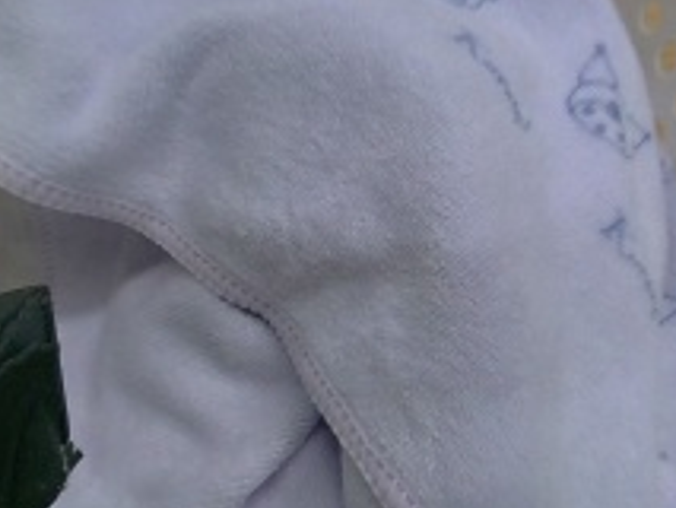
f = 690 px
Q: distance camera the towel located at (360, 284)
a: 13.4cm
b: 3.2cm
c: 27.6cm
d: 6.5cm
A: a: 13.4cm
Q: distance camera the spot at (220, 319)
a: 110.3cm
b: 29.6cm
c: 57.1cm
d: 15.3cm
A: d: 15.3cm
Q: distance camera the spot at (537, 106)
a: 15.1cm
b: 28.8cm
c: 55.2cm
d: 105.8cm
A: a: 15.1cm
Q: distance camera the spot at (223, 500)
a: 14.2cm
b: 22.6cm
A: a: 14.2cm
